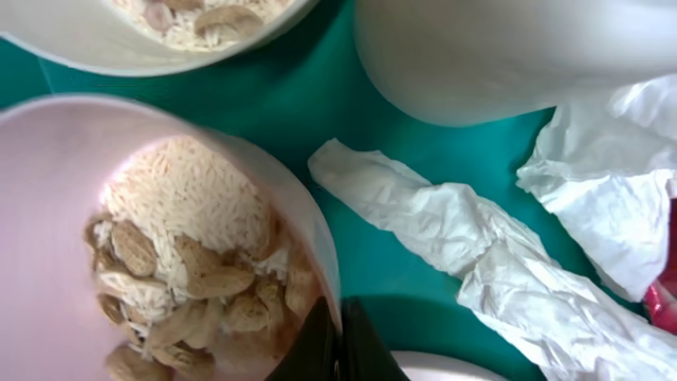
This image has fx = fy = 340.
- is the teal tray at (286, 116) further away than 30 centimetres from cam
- No
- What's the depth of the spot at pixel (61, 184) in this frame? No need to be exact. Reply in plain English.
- The camera is 11 centimetres from the spot at pixel (61, 184).
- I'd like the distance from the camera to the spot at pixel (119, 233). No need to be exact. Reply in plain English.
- That's 12 centimetres.
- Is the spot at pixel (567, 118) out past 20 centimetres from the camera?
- No
